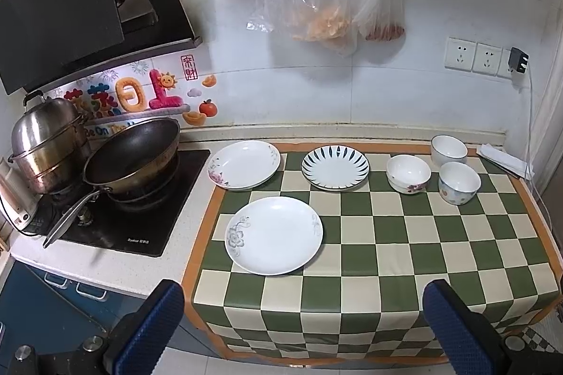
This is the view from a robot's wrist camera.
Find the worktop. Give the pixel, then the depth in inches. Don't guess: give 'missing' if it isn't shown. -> [395, 253], 22.8 in
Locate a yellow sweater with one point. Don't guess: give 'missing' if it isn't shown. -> missing
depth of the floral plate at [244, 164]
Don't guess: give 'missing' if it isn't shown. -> In this image, the depth of the floral plate at [244, 164] is roughly 32.5 in.
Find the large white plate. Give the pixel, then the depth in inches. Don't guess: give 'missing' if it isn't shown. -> [274, 235], 25.0 in
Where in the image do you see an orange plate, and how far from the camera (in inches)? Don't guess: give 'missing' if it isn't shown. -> missing
